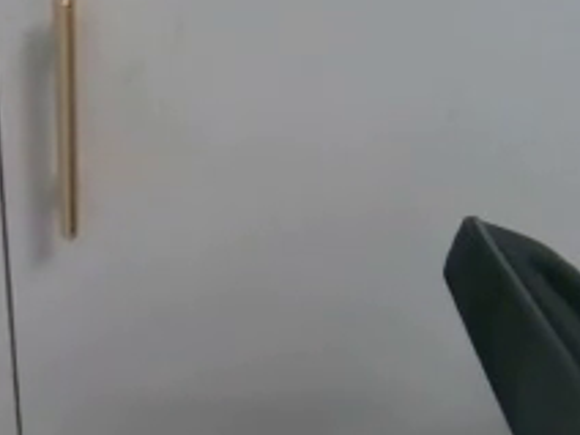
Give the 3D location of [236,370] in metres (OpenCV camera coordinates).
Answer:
(-0.038, 0.104, 0.616)

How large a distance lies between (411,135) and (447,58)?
0.153ft

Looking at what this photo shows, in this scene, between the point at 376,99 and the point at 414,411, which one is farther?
the point at 414,411

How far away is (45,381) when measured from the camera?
597mm

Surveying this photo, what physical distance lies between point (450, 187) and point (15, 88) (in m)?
0.24

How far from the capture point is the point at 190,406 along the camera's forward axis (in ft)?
2.09

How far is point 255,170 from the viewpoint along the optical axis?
0.50 metres

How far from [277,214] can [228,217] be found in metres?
0.03

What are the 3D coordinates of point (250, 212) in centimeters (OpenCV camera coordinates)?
(-2.5, -0.3, 52.3)

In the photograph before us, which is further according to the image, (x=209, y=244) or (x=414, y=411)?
(x=414, y=411)

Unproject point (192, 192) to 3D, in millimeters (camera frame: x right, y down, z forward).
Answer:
(-56, -14, 507)

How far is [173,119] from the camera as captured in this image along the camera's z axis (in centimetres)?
47.3

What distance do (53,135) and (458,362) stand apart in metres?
0.33

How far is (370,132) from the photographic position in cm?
50.0

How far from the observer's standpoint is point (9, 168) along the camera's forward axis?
47.5 centimetres

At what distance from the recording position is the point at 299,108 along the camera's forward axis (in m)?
0.48

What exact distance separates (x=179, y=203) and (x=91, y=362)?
0.15 meters

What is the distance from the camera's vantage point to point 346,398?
0.65 metres

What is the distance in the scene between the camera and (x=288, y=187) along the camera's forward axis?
51.5 centimetres

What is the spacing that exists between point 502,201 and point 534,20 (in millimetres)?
113
